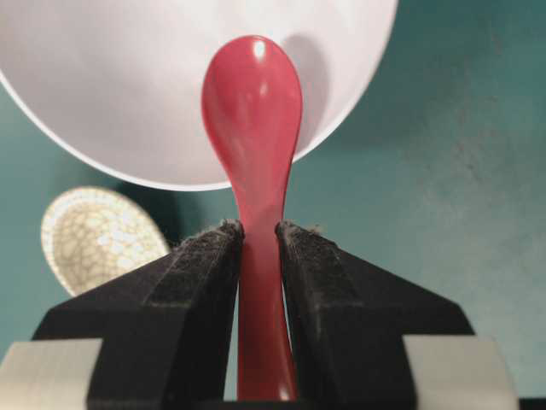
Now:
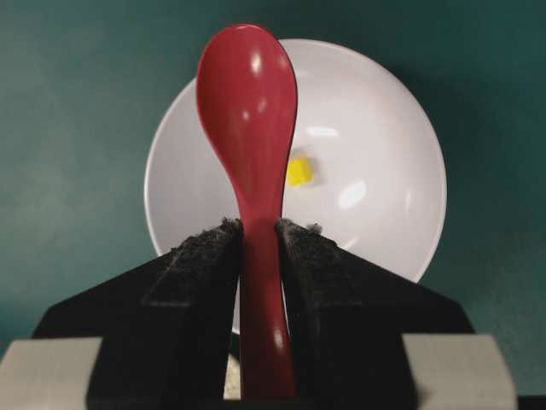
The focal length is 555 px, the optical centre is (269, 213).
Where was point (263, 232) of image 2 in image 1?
moved
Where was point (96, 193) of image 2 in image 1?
out of view
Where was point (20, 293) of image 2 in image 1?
out of view
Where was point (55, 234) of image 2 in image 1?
out of view
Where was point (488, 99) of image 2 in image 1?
out of view
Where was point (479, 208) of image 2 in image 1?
out of view
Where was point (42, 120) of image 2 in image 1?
out of view
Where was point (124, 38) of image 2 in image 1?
out of view
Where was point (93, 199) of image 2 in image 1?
out of view
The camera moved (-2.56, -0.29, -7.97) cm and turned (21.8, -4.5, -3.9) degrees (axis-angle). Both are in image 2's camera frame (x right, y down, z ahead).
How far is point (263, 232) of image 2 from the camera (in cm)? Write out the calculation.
Match in image 1: it moved, so can't triangulate
Depth: about 16.5 cm
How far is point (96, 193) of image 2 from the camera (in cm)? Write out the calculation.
Match in image 1: out of view, so can't triangulate
Depth: about 37.8 cm
